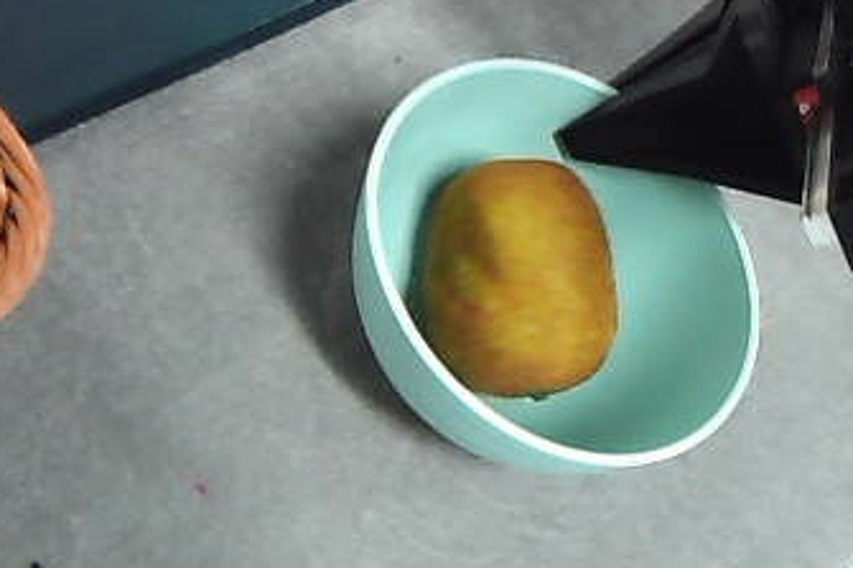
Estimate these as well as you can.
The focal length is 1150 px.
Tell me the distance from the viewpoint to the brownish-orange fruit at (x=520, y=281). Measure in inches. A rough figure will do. 12 inches.
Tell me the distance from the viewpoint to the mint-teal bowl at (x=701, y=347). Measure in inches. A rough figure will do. 13 inches.
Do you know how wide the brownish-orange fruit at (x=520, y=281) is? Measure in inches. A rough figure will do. Approximately 2 inches.
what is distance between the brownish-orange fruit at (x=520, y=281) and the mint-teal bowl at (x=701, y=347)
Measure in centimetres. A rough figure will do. Best guess: 6 centimetres.
